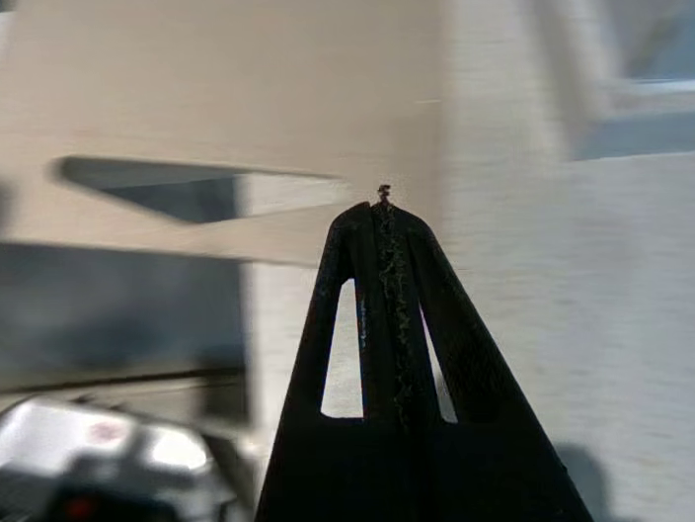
Prompt: depth from camera for pixel [115, 105]
Tell me briefly.
Response: About 34.1 cm.

Prompt: depth from camera for pixel [49, 28]
Tell me briefly.
Response: About 35.5 cm.

Prompt: depth from camera for pixel [39, 80]
Tell me briefly.
Response: About 34.4 cm.

